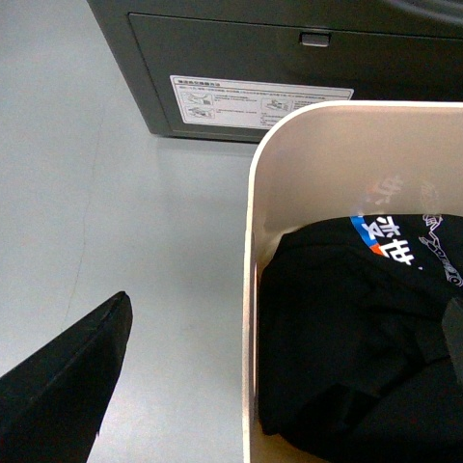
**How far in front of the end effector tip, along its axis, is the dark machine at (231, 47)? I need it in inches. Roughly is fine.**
That'd be 9 inches.

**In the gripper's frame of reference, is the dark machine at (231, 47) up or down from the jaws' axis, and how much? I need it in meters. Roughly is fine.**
The up/down move of the end effector in its own frame that lines it up with the dark machine at (231, 47) is 0.05 meters up.

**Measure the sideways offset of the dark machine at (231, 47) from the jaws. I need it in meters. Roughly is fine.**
Roughly 0.02 meters to the left for the dark machine at (231, 47).

